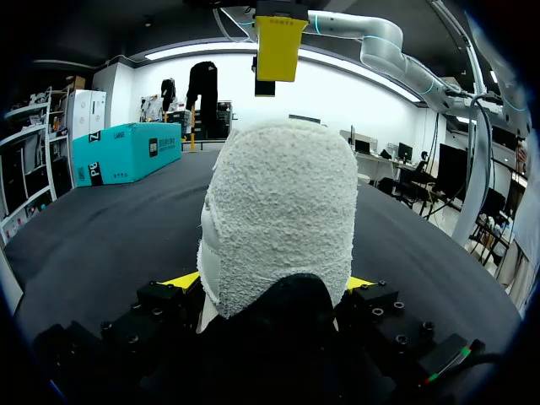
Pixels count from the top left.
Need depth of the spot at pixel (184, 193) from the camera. 0.31 metres.
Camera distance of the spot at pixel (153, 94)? 2.43 metres.
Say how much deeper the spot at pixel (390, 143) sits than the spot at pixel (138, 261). 3.18 metres.
